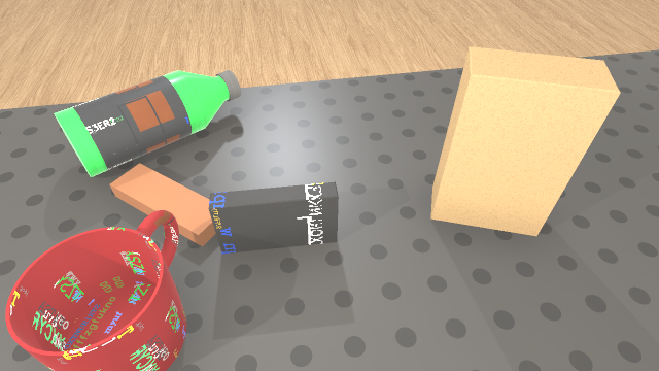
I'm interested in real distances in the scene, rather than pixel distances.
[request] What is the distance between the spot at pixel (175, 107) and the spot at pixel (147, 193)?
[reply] 0.086 m
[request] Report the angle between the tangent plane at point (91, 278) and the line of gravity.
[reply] 3 deg
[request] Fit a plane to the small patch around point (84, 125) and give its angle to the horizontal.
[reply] 33 deg
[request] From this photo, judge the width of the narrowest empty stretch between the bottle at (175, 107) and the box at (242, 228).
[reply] 0.121 m
